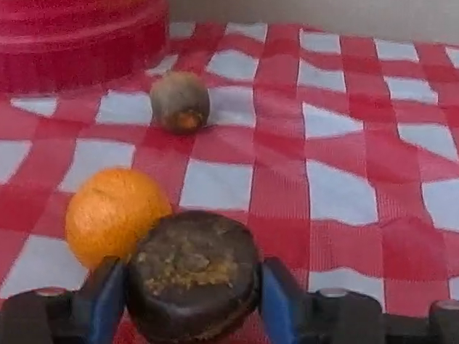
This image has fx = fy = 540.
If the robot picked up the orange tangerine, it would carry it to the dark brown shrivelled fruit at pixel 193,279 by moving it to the right in the frame.
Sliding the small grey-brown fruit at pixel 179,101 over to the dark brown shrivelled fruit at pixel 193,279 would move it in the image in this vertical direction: down.
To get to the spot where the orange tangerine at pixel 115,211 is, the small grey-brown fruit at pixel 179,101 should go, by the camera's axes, 20 mm to the left, 42 mm down and 86 mm back.
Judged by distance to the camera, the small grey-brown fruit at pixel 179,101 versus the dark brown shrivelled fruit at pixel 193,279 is farther.
